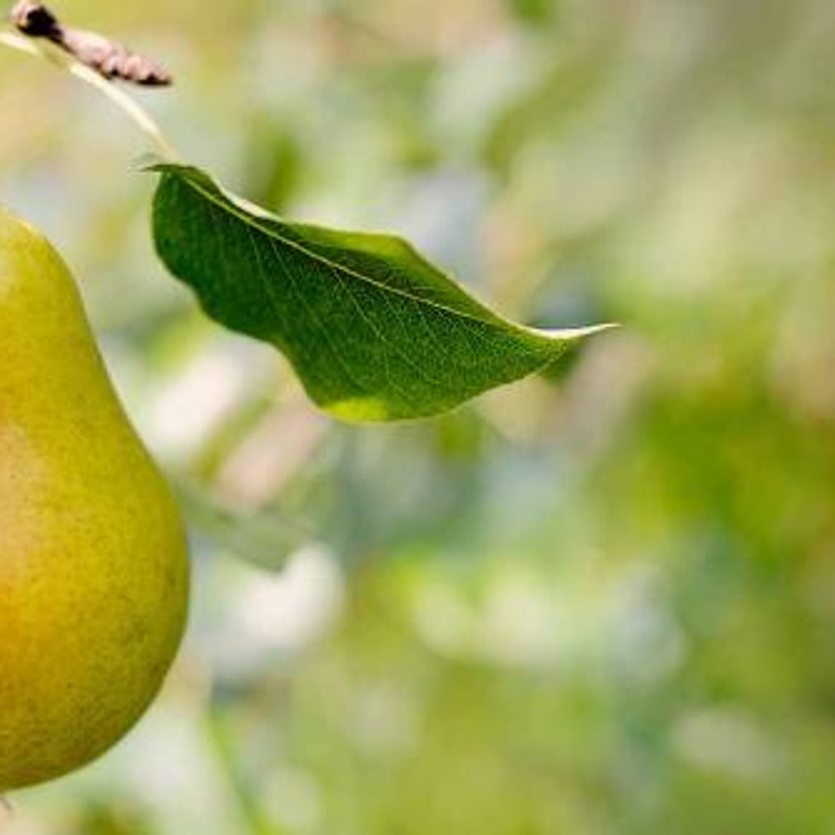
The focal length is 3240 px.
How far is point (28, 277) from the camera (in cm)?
55.8
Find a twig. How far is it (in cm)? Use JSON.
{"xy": [93, 83], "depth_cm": 52.5}
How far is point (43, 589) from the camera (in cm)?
50.2
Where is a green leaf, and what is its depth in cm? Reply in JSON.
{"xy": [340, 305], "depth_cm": 52.1}
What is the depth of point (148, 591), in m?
0.514
